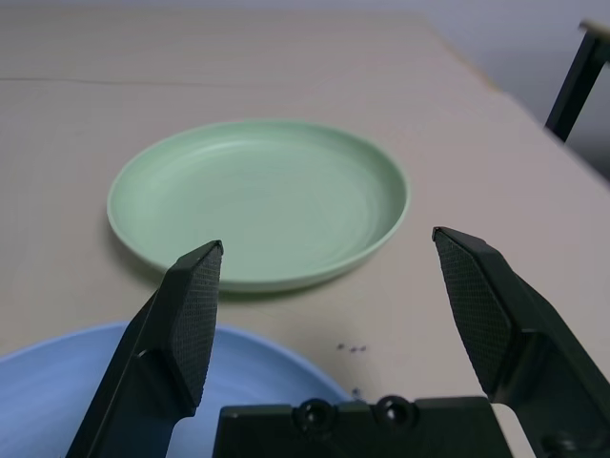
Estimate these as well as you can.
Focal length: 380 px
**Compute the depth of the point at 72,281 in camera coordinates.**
0.207 m.

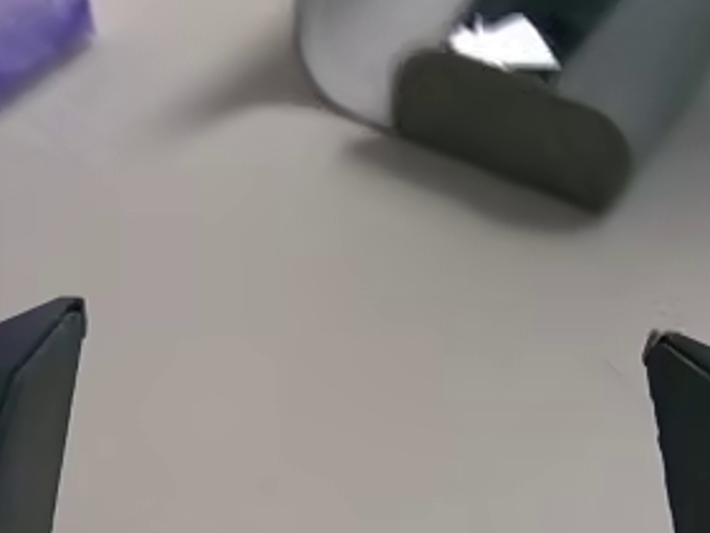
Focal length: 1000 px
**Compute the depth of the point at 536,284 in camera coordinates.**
0.212 m.

